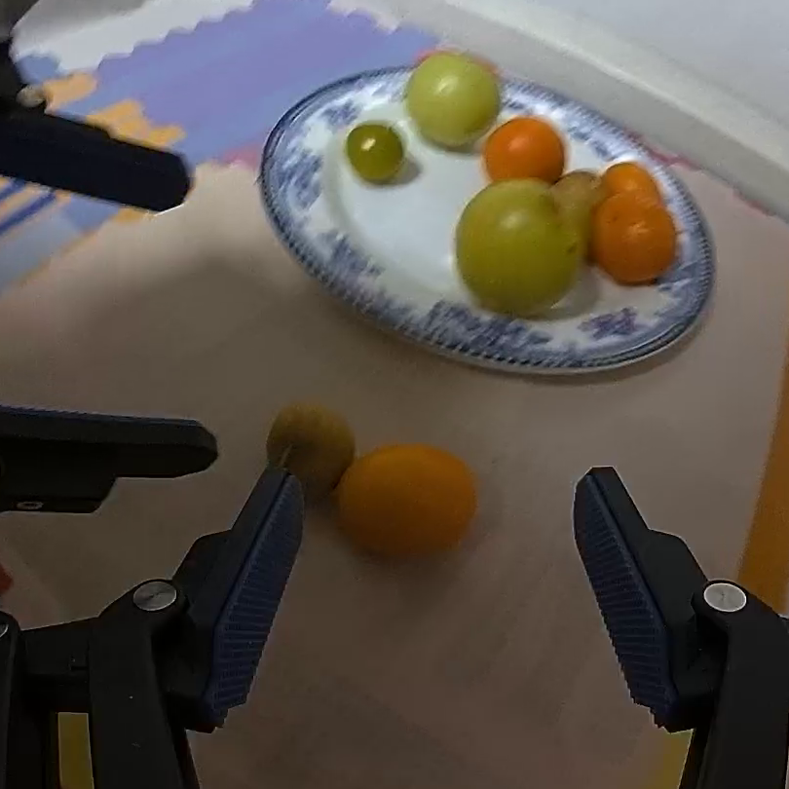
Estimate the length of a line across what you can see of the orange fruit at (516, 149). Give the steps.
Actual span ≈ 3.8 cm
Endpoints: (483, 148), (565, 151)
Apparent span = √((565 − 483)² + (151 − 148)²) = 82 px
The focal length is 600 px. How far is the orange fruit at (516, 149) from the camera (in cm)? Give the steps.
Distance from the camera = focal length × actual span / apparent span = 600 × 3.8 / 82 = 27.8 cm
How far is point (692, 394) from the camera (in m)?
0.228
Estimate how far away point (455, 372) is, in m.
0.213
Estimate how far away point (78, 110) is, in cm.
27.8
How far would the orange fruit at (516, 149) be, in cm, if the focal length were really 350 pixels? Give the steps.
Distance from the camera = focal length × actual span / apparent span = 350 × 3.8 / 82 = 16.2 cm
